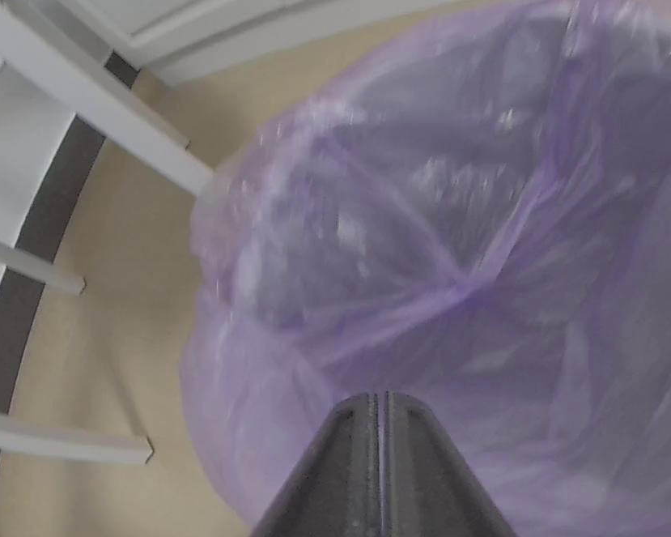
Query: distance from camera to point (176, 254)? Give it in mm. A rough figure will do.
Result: 613mm
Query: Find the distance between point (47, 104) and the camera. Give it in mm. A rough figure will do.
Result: 774mm
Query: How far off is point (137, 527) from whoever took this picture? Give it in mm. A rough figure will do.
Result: 485mm
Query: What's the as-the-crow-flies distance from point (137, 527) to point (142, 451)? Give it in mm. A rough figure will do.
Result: 108mm
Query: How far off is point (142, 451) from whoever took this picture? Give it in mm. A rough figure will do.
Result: 490mm
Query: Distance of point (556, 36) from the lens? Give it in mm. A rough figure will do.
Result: 146mm
